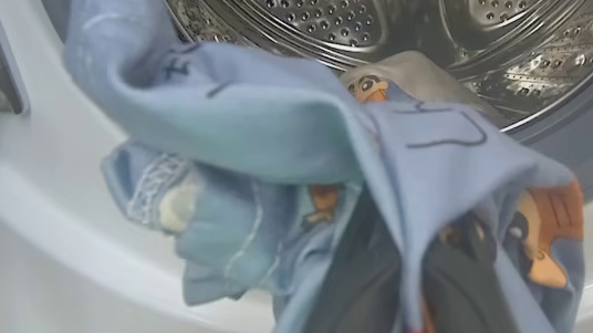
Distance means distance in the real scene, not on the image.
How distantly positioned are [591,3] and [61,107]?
1.613ft

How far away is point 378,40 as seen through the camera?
606 millimetres

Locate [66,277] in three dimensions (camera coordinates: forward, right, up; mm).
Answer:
(339, -121, -57)

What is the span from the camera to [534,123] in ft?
1.08

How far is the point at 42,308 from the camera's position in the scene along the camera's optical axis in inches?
14.01

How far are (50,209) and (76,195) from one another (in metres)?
0.02

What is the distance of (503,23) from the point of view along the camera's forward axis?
57.6cm

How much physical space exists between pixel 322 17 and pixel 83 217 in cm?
35.7

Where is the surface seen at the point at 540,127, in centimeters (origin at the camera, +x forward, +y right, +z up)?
(32.0, 15.1, 2.2)

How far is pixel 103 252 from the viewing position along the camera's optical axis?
1.113 feet

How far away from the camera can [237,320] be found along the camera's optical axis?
361mm

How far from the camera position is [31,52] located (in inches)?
10.47

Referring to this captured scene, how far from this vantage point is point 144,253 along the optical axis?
1.132 ft

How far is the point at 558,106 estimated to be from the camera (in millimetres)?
322

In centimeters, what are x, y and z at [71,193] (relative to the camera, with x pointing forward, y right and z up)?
(31.9, -11.4, -1.2)

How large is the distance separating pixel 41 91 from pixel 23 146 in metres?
0.04

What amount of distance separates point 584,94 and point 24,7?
294 millimetres
